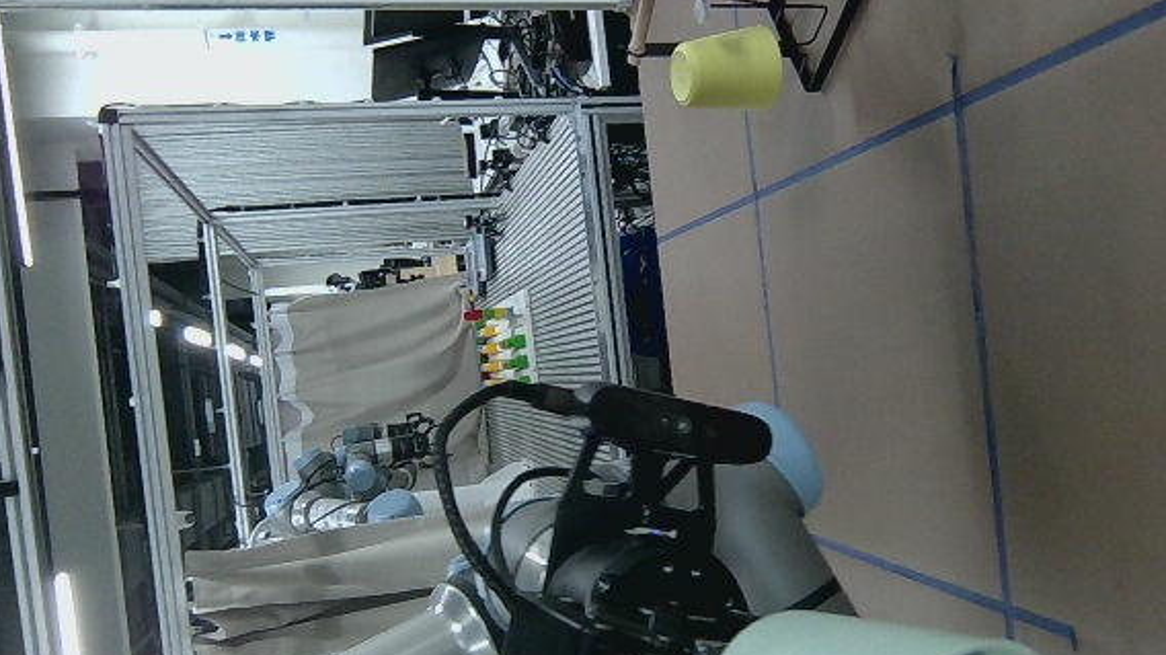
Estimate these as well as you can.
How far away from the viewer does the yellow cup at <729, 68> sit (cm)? About 85.4 cm.
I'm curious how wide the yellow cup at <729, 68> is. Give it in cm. About 6.3 cm.
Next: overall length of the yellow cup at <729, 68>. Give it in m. About 0.101 m.
